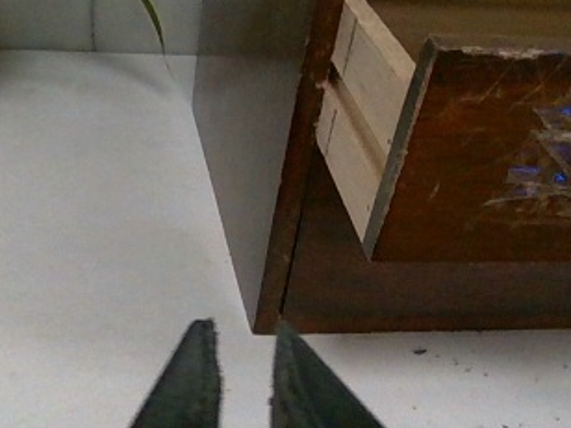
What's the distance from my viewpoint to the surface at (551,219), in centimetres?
25.6 cm
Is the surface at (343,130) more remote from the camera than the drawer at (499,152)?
yes
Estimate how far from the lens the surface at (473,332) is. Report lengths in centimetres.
41.1 cm
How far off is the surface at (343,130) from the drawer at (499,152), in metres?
0.066 m
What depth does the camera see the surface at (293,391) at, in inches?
3.3 in
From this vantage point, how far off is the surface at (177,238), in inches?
17.4 in
